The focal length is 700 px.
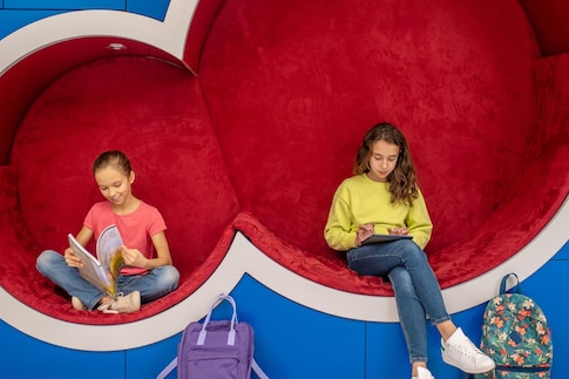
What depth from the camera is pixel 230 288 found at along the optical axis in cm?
274

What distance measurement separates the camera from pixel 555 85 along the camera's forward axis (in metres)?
3.05

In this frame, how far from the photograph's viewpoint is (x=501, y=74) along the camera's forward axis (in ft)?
10.7

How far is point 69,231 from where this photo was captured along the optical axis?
3309 mm

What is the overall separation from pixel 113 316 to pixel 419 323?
119cm

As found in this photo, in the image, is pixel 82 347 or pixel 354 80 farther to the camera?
pixel 354 80

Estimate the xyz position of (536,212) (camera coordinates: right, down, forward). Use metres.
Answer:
(1.03, 0.10, 2.86)

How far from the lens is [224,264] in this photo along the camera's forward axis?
9.01 feet

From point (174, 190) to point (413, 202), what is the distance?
1.12m

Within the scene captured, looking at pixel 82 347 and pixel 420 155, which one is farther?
pixel 420 155

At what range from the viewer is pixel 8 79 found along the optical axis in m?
2.88

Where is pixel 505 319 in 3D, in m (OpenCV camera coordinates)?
(0.84, 0.50, 2.66)

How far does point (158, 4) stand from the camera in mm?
2824

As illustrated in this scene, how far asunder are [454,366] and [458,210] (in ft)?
2.78

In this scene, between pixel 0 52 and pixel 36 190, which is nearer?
pixel 0 52

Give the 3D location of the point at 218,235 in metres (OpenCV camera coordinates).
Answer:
(-0.31, 0.22, 3.33)

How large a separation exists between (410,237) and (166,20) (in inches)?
51.8

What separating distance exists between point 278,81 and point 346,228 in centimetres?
79

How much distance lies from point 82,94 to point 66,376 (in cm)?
129

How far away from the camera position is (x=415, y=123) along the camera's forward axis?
10.9ft

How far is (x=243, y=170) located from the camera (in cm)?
335
